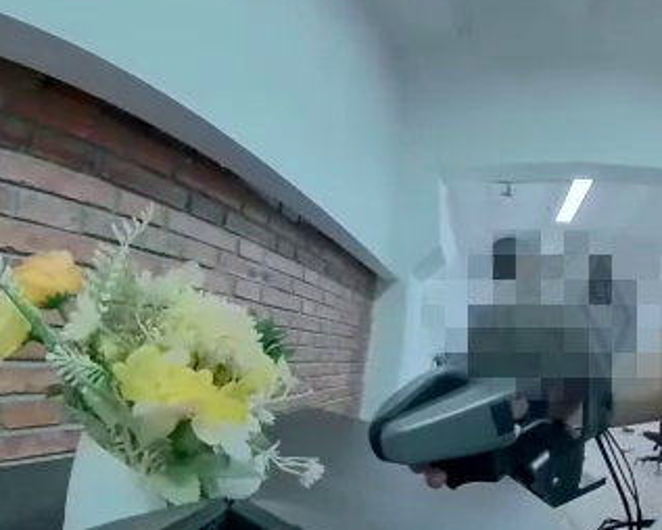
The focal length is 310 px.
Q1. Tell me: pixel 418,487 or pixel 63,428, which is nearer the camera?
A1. Pixel 63,428 is in front.

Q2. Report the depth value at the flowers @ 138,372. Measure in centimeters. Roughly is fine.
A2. Its depth is about 12 cm.

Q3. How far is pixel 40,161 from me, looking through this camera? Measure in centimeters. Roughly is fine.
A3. 40 cm or so.

